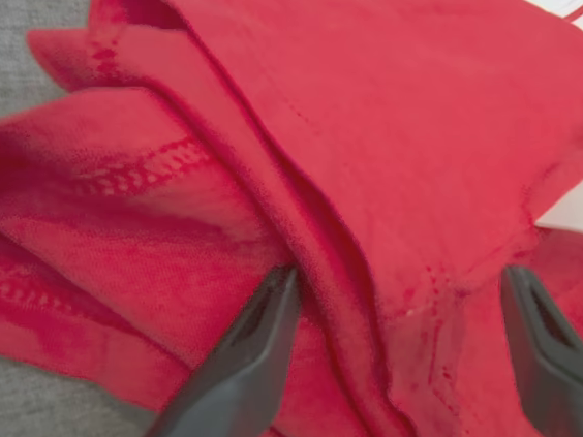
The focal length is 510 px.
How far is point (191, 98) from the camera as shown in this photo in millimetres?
101

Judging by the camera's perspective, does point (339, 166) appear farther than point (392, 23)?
No

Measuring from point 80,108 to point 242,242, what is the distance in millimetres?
36

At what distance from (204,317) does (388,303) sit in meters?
0.04

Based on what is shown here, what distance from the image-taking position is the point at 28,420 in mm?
105

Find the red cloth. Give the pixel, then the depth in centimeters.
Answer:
[386,240], 10.3 centimeters

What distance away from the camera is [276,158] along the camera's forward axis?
0.10 metres

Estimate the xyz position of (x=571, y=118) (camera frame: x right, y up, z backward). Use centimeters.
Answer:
(9.2, 3.4, -15.7)

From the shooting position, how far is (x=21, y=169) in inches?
3.80

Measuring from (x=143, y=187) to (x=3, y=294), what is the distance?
3.6cm

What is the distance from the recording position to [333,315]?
0.10 meters

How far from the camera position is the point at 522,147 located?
0.14 m

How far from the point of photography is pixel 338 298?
10.1 centimetres

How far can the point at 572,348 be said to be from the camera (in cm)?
7.4

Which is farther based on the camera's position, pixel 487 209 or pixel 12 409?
pixel 487 209

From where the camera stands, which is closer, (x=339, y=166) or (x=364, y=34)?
(x=339, y=166)

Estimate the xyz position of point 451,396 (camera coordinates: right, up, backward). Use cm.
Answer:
(3.7, -4.1, -11.1)
